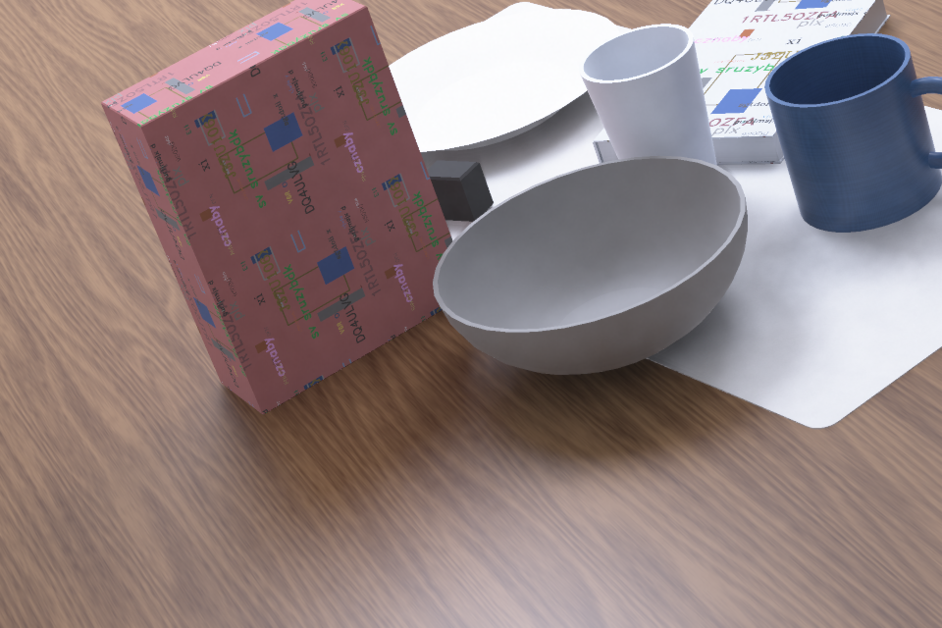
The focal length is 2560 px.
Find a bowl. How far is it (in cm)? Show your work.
Location: (596, 264)
Edge pixels: (446, 316), (747, 221)
Size in the image = sqrt((747 - 446)**2 + (316 - 221)**2) = 316 px
Real size ~ 17.9 cm
Depth = focal length * real size / size in the image = 2560 * 17.9 / 316 = 145.0 cm
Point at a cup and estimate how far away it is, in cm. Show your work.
Location: (650, 93)
Edge pixels: (597, 111), (702, 91)
Size in the image = sqrt((702 - 597)**2 + (111 - 91)**2) = 107 px
Real size ~ 6.5 cm
Depth = focal length * real size / size in the image = 2560 * 6.5 / 107 = 155.5 cm
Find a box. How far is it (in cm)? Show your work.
Location: (287, 196)
Edge pixels: (225, 36), (363, 355)
Size in the image = sqrt((363 - 225)**2 + (355 - 36)**2) = 348 px
Real size ~ 21.3 cm
Depth = focal length * real size / size in the image = 2560 * 21.3 / 348 = 156.7 cm
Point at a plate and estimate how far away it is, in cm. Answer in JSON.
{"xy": [497, 77], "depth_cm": 186.6}
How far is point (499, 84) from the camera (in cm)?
185.3
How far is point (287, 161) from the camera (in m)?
1.51
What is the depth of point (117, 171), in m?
1.95
